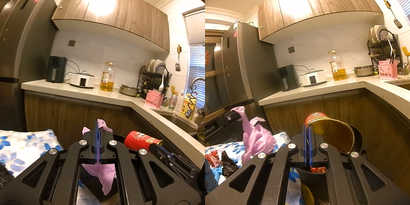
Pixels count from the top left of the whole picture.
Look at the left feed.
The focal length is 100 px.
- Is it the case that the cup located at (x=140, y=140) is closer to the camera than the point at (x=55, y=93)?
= yes
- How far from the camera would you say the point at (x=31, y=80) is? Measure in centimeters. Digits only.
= 75.2
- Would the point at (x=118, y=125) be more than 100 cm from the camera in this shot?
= no
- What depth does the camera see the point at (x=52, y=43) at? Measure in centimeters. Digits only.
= 97.9
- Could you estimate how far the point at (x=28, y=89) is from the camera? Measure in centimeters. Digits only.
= 63.8
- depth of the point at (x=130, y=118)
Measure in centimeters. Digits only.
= 81.1
